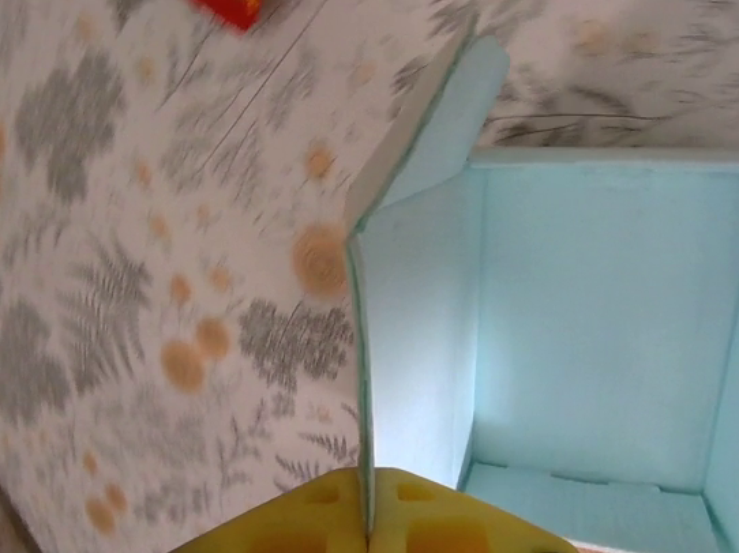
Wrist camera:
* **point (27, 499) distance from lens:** 53cm
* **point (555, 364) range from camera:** 23cm
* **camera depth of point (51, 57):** 36cm
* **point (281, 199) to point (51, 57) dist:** 21cm
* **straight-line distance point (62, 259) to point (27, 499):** 30cm
